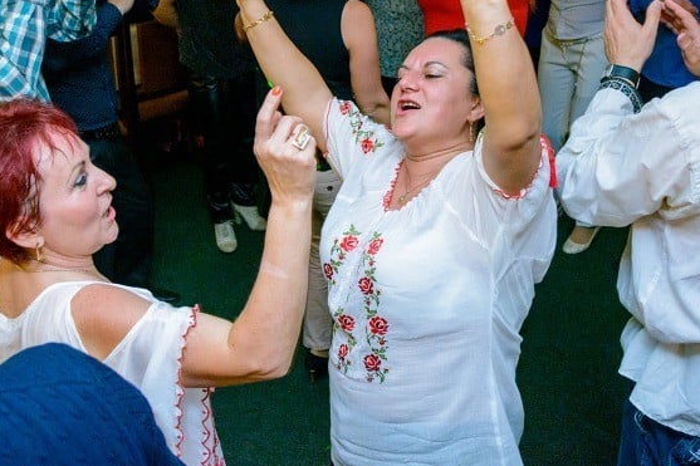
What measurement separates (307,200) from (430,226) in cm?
39

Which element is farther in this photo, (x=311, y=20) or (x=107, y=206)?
(x=311, y=20)

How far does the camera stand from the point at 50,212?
125cm

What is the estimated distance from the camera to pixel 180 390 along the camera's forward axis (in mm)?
1224

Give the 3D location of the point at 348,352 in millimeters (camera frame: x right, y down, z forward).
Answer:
(-5, 234, 1624)

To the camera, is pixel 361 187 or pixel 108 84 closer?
pixel 361 187

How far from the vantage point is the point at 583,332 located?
3018 mm

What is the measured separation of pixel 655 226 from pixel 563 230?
2.06 meters

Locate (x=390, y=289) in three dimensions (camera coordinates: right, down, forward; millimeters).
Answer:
(71, 102, 1508)

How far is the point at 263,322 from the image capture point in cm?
112

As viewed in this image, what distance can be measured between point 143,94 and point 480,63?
3.04 m

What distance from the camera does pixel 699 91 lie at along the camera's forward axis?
147 centimetres

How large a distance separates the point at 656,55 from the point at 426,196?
5.67 ft

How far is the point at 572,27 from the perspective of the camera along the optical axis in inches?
132

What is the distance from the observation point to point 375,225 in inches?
62.1

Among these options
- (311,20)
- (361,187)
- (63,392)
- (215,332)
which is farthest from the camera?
(311,20)

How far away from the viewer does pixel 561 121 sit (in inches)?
138

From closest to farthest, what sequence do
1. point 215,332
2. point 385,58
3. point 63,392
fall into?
point 63,392, point 215,332, point 385,58

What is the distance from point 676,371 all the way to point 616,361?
1.16 m

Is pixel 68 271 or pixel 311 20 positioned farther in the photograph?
pixel 311 20

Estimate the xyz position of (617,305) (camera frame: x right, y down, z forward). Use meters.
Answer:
(0.99, 0.27, 3.16)

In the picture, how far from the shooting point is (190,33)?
3307 mm

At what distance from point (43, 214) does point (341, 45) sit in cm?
131
